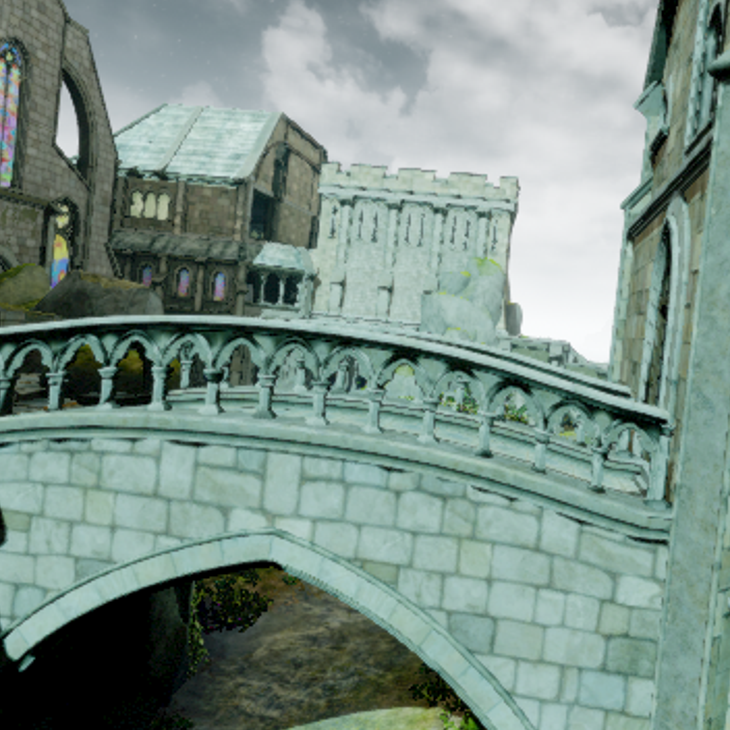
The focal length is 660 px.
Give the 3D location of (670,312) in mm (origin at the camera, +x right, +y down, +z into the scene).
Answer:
(4121, -709, 8334)

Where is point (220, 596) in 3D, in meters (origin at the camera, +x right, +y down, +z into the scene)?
(-3.74, 6.29, 19.47)

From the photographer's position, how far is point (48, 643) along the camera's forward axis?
29.9 feet

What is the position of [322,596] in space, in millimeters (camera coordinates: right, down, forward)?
(-1058, 6701, 20190)

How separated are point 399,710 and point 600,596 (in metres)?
7.95

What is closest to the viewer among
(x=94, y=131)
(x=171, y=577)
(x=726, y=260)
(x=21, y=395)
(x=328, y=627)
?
(x=726, y=260)

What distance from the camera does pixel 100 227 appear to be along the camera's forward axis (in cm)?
4022

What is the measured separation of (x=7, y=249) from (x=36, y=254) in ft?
6.41

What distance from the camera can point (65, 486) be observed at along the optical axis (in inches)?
350

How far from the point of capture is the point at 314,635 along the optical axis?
1760 cm

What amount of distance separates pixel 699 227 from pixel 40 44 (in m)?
35.9

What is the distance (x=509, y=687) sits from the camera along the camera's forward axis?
24.9ft

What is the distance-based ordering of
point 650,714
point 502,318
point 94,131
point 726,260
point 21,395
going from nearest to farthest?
point 726,260, point 650,714, point 21,395, point 94,131, point 502,318

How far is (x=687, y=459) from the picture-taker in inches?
258

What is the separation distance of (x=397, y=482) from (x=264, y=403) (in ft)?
6.20

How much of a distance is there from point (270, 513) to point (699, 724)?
202 inches

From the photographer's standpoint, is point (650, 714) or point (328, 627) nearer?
point (650, 714)

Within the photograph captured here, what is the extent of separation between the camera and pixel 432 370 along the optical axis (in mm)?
7836

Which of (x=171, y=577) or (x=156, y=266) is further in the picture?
(x=156, y=266)

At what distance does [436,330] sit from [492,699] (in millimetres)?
37180

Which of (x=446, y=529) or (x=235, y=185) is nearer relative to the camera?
(x=446, y=529)

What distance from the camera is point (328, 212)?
47.6 metres

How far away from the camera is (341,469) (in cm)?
795
